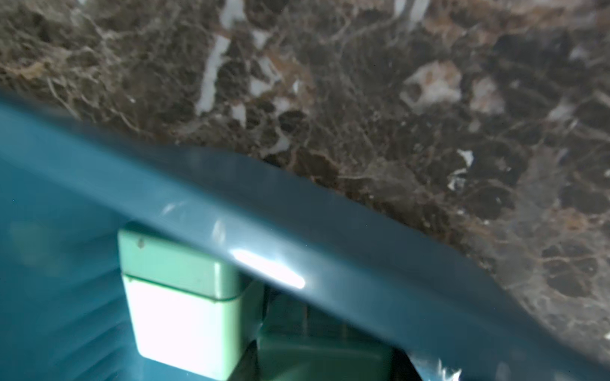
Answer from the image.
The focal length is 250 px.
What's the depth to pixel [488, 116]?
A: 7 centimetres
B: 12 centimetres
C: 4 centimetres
A: 7 centimetres

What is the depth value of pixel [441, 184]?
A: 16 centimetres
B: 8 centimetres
B: 8 centimetres

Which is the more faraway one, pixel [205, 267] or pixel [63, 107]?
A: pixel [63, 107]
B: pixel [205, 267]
A: pixel [63, 107]

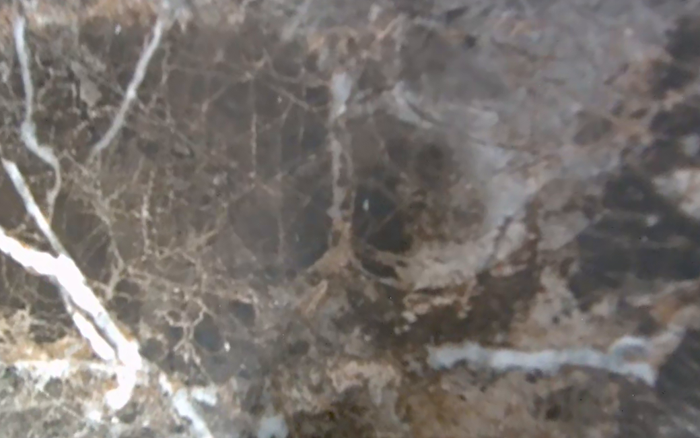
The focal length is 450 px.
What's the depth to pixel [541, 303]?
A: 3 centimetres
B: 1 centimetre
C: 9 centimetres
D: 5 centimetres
C: 9 centimetres

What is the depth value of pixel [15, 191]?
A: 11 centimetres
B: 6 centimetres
A: 11 centimetres

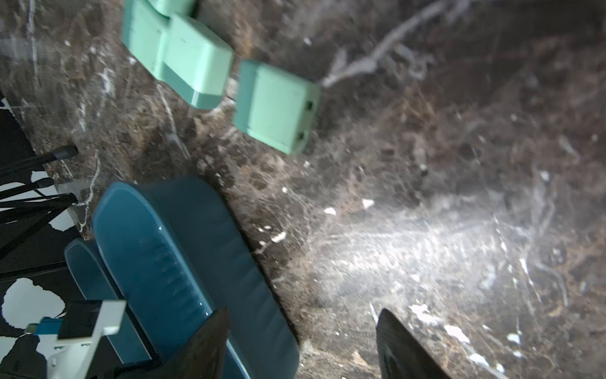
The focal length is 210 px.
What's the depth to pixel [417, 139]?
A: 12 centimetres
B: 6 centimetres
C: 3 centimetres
A: 12 centimetres

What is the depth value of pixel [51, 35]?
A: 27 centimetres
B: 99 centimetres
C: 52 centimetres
A: 27 centimetres

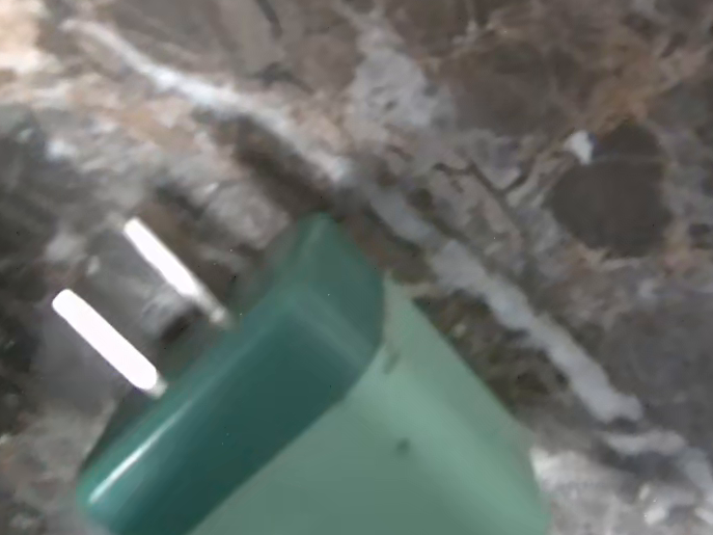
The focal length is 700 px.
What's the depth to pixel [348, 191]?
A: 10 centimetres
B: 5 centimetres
A: 10 centimetres

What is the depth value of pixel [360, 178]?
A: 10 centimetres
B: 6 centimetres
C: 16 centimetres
A: 10 centimetres

